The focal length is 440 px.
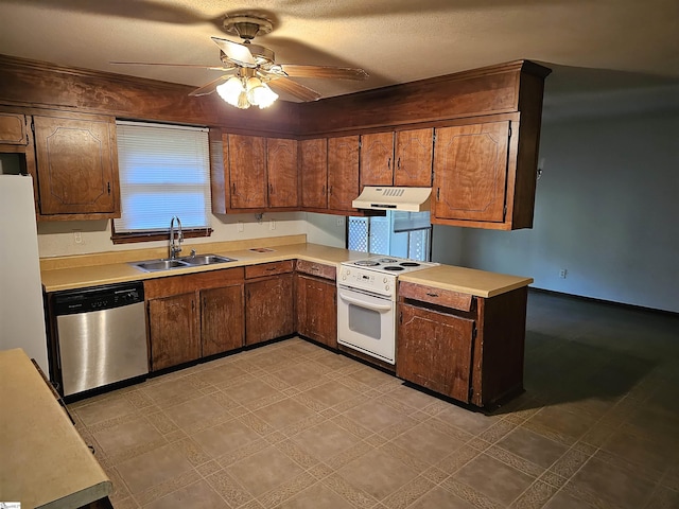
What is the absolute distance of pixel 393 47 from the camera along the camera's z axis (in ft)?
8.99

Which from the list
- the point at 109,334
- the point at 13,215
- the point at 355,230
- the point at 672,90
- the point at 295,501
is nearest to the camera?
the point at 295,501

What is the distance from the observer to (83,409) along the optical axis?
3.13 m

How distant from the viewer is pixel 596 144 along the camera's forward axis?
5.88 metres

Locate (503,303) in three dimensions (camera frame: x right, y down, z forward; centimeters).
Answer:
(118, 35, 315)

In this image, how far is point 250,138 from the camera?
4.45m

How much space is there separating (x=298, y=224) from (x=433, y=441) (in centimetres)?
318

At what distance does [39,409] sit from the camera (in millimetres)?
1411

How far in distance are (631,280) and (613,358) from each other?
2.15 m

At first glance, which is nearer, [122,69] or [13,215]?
[13,215]

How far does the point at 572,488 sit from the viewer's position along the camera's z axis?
2.35 m

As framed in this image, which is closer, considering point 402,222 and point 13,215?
point 13,215

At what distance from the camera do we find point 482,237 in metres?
7.52

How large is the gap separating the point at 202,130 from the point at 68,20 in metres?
1.98

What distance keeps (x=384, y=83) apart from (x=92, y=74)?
234 cm

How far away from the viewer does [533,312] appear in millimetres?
5648

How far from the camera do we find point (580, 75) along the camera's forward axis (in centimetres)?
338

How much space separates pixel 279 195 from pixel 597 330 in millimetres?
3877

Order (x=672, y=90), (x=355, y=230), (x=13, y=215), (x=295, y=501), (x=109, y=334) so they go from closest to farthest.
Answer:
1. (x=295, y=501)
2. (x=13, y=215)
3. (x=109, y=334)
4. (x=672, y=90)
5. (x=355, y=230)

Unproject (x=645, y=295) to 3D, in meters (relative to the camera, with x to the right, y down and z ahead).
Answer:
(3.97, 0.53, 5.69)

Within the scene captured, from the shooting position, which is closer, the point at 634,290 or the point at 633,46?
the point at 633,46

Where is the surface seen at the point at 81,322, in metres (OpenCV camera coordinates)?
(-1.87, 0.49, 3.17)

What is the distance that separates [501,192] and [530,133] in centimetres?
50
